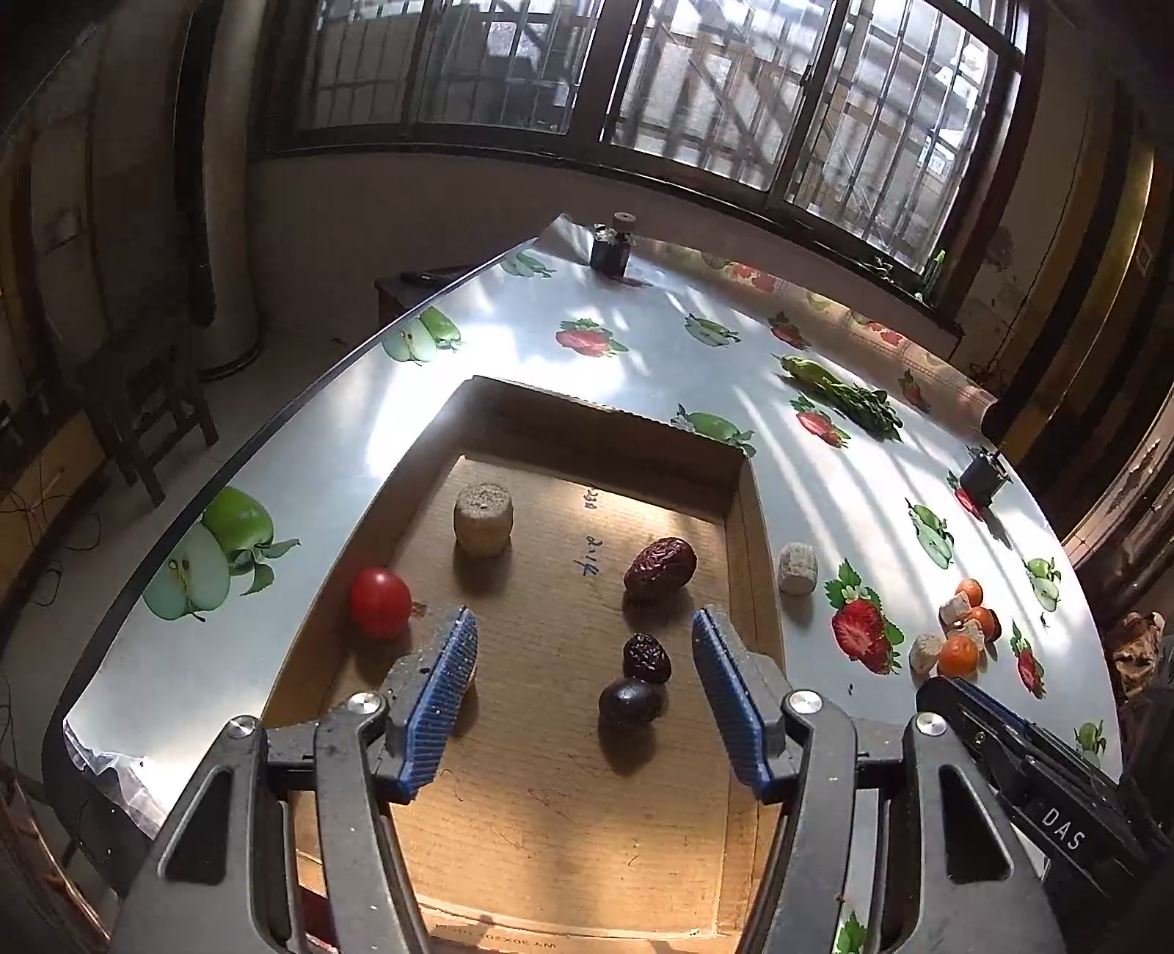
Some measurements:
An instruction says 'move ___ from the cherry tomato near 381,597 to reach the dark date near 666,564' in the camera's view. Which word would make it wrong, right or left? Left
If I'm looking into the lens and want the cherry tomato near 381,597 moved next to the dark date, do I move it to my right or left? Left
